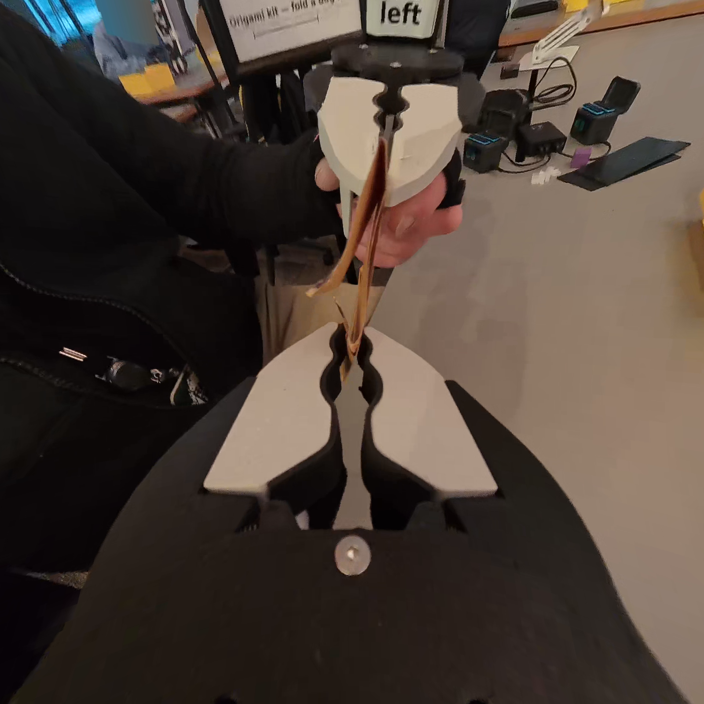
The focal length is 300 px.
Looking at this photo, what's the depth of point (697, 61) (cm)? 77.2cm.
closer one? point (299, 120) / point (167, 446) Point (167, 446).
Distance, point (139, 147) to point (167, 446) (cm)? 30.9cm.
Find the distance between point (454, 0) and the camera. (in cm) 142.4cm.
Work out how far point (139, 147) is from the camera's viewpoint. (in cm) 31.1cm.
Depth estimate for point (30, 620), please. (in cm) 19.8cm.
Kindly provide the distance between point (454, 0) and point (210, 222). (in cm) 196.8cm.
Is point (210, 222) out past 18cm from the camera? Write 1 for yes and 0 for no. 1
